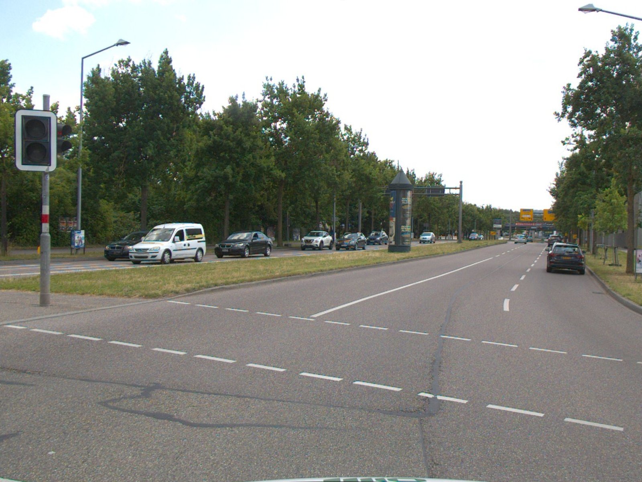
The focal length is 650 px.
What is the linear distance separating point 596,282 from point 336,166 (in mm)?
34629

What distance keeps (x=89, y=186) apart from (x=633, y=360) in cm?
3304

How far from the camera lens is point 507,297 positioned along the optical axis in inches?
675

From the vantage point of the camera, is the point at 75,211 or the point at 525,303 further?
the point at 75,211

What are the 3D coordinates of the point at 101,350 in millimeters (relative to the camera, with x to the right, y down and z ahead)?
(-2599, 1228, 7768)

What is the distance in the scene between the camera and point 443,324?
11.3 m

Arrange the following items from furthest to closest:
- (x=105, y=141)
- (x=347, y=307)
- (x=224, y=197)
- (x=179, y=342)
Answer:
(x=224, y=197)
(x=105, y=141)
(x=347, y=307)
(x=179, y=342)

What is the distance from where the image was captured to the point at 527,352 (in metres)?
8.85

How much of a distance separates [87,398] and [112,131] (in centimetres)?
3332

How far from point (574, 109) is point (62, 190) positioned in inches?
1121

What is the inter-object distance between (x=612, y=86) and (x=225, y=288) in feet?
68.5

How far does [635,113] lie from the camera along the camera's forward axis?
95.9 feet

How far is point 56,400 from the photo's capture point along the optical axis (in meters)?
5.55

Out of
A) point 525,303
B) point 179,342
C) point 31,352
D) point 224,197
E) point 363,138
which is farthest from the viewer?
point 363,138

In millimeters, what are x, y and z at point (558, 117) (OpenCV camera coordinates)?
(11447, -5670, 30889)

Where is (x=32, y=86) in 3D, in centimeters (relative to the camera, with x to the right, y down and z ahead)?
(-1209, -616, 2746)

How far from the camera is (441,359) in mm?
8210

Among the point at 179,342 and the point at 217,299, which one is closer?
the point at 179,342

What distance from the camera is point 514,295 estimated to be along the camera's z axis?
17.7m

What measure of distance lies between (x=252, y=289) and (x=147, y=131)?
25486mm

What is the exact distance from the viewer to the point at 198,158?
45.9 m

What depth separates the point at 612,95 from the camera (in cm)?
2759

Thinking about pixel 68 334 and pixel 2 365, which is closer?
pixel 2 365
